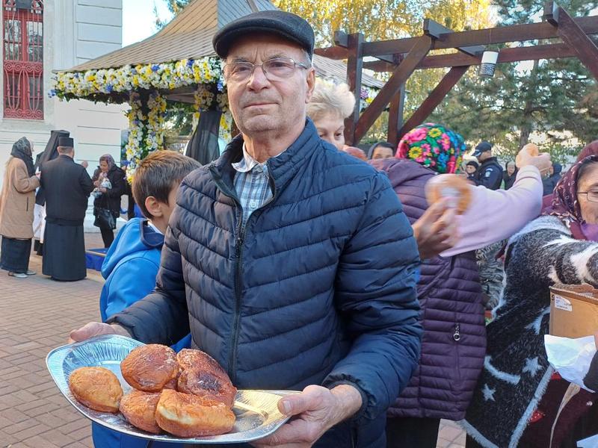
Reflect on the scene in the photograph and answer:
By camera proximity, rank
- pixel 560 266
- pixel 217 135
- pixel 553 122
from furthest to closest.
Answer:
1. pixel 553 122
2. pixel 217 135
3. pixel 560 266

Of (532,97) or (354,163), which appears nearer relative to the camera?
(354,163)

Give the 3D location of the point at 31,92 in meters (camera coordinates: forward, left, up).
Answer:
(13.38, 6.70, 3.30)

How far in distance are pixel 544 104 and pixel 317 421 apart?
17.8 metres

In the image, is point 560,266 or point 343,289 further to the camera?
point 560,266

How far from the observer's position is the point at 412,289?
1467mm

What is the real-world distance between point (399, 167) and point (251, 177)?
902mm

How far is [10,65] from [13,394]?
11.6m

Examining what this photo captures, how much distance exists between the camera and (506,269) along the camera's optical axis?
231 cm

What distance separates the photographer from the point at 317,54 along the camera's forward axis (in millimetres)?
8797

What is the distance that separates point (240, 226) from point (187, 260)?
0.86ft

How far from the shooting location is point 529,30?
22.2ft

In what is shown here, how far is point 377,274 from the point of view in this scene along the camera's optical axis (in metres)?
1.41

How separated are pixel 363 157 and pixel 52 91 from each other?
7781 mm

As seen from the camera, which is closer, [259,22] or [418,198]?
[259,22]

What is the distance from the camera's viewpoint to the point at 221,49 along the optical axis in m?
1.54

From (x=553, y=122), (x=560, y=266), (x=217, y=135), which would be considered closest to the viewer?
(x=560, y=266)

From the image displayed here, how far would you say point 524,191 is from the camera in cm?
229

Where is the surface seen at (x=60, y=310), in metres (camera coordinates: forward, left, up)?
(6.63, 2.95, -1.07)

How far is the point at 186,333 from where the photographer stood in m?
1.80

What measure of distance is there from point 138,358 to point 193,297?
27cm

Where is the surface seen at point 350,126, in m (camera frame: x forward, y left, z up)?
(8.35, -0.81, 1.52)

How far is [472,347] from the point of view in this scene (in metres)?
2.29
